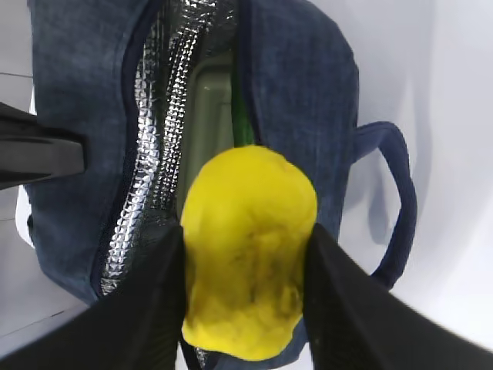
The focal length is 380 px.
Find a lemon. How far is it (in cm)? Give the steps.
Pixel: (249, 215)
Endpoints: (185, 243), (303, 260)
Size in the image = sqrt((303 - 185)^2 + (260 - 243)^2) = 119 px
Physical size ≈ 3.4 cm
Depth = focal length * physical size / size in the image = 380 * 3.4 / 119 = 10.9 cm
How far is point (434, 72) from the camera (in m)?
0.270
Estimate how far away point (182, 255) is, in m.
0.104
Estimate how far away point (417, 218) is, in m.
0.280
